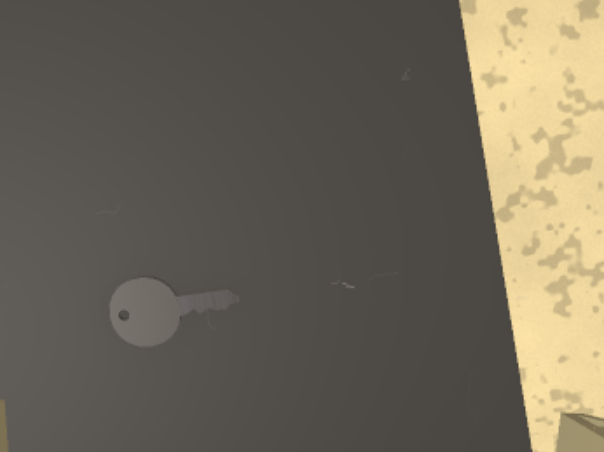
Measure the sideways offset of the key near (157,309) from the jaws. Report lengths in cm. Roughly 4.7 centimetres to the left.
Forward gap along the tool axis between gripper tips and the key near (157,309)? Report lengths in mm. Approx. 159 millimetres.
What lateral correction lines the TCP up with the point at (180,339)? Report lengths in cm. It comes to 4.0 centimetres to the left.
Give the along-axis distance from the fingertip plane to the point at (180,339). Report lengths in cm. 16.1 centimetres more.
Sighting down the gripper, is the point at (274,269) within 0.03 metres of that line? Yep.
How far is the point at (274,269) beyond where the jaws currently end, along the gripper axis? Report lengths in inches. 6.4 inches in the pointing direction.
